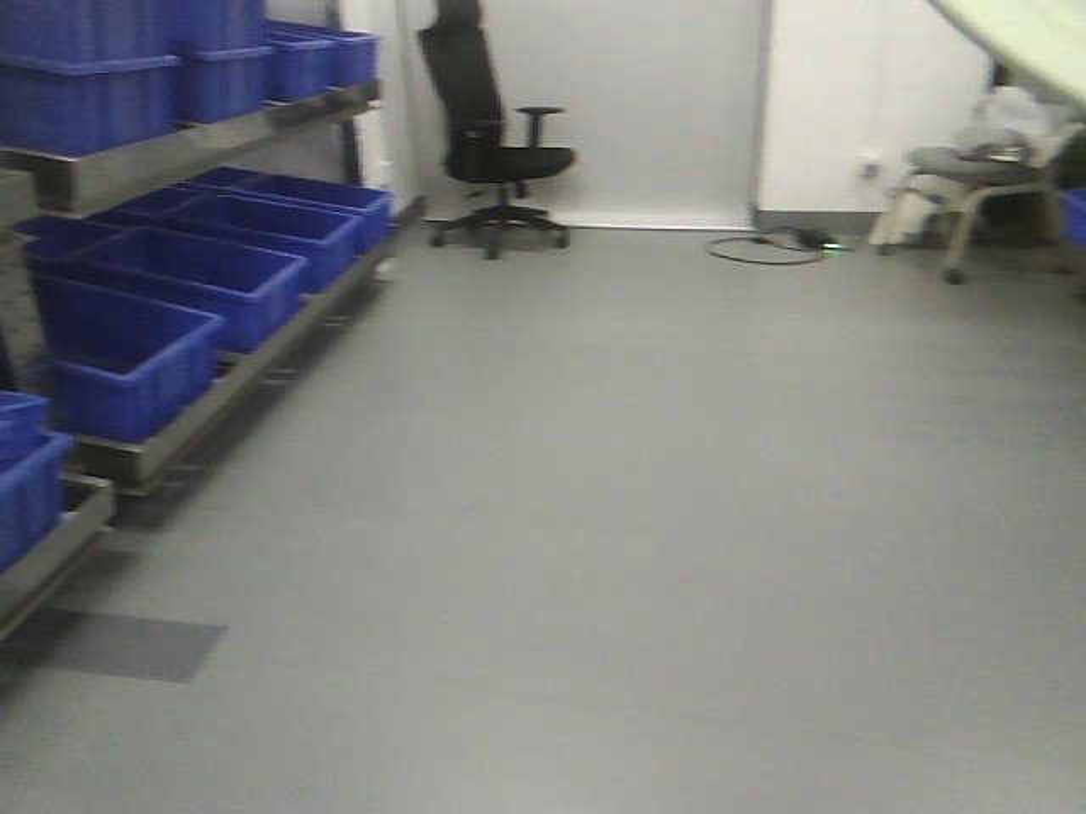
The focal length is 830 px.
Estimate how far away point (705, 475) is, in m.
1.875
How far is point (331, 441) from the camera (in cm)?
213.8
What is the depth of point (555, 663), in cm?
137.6
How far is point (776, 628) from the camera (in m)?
1.435
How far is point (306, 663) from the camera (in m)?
1.373
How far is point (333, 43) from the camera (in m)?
3.060
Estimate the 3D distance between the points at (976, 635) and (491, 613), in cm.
81.6
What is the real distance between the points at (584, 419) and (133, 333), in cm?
111.6
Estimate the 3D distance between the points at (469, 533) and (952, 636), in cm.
91.1
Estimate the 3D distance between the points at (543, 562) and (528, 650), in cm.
25.0
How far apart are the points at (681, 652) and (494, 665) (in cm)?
31.2
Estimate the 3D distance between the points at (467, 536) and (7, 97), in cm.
113.9
